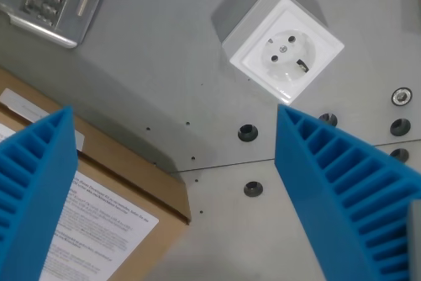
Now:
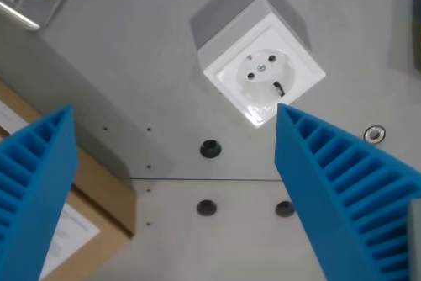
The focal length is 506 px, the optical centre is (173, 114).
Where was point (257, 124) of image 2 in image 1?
[287, 102]
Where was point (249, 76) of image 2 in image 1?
[273, 58]
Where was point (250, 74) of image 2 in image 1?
[274, 56]
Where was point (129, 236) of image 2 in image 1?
[186, 222]
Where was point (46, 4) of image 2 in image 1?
[80, 22]
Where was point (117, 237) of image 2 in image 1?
[175, 225]
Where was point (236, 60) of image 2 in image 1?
[258, 46]
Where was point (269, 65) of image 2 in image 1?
[290, 45]
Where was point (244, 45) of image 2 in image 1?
[263, 30]
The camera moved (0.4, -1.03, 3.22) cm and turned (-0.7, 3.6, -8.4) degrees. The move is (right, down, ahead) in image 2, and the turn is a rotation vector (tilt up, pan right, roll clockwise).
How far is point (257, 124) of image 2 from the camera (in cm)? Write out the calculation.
Same point in image 1: (287, 102)
Lens distortion: small
With the camera's turn undone = (287, 102) rotated by (0.7, -3.6, 8.4) degrees = (255, 110)
Parallax in y = 110 − 124 = -14 px
Pixels from centre = 110 − 114 = -4 px
Depth = (focal length × move down − pixels from centre × move ahead) ÷ parallax = (506 × (-1.03) − (-4) × 3.22) ÷ (-14) = (-521.18 − (-12.88)) ÷ (-14) = -508.3 ÷ (-14) = 36.3 cm
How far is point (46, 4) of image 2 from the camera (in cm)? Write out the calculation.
Same point in image 1: (80, 22)
Lens distortion: small
With the camera's turn undone = (80, 22) rotated by (0.7, -3.6, 8.4) degrees = (62, -1)
Parallax in x = 62 − 46 = 16 px
Pixels from centre = 62 − 173 = -111 px
Depth = (focal length × move right − pixels from centre × move ahead) ÷ parallax = (506 × 0.4 − (-111) × 3.22) ÷ 16 = (202.4 − (-357.42)) ÷ 16 = 559.82 ÷ 16 = 35.0 cm
